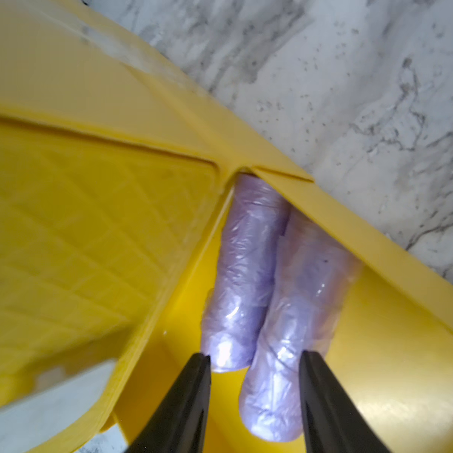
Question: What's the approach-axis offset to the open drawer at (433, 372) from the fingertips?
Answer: The along-axis distance from the fingertips to the open drawer at (433, 372) works out to 1.3cm.

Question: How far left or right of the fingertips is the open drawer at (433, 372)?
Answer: Lining my fingers up with the open drawer at (433, 372) takes a sideways move of 8.3cm to the right.

